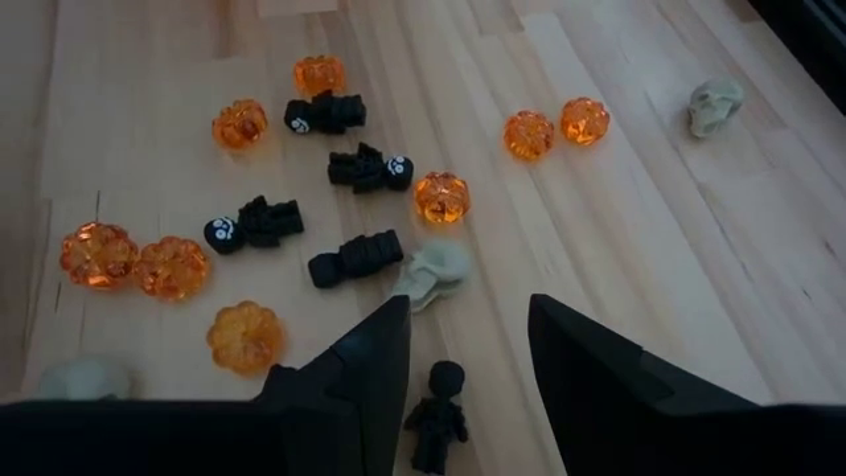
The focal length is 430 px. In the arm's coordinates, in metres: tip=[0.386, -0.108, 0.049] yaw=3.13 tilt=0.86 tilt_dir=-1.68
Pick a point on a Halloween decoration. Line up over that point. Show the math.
Halloween decoration: at (365, 253)
Going straight down, the gripper lands at: (443, 357)
Error right in the picture: about -0.029 m
Error up in the picture: about 0.035 m
Picture right, in the arm's axes = (cos(yaw), sin(yaw)) = (cos(3.13), sin(3.13)) = (-1.000, 0.012)
Picture up, in the arm's axes = (-sin(yaw), cos(yaw)) = (-0.012, -1.000)
Move = error right * picture right + error up * picture up = -0.029 * (-1.000, 0.012) + 0.035 * (-0.012, -1.000) = (0.029, -0.035) m
New position = tip + move = (0.386, -0.108) + (0.029, -0.035) = (0.415, -0.143) m
Length of the move = sqrt(0.029^2 + (-0.035)^2) = 0.045 m
Lined up to begin with (within 0.02 m)? 0.045 >= 0.02, so no
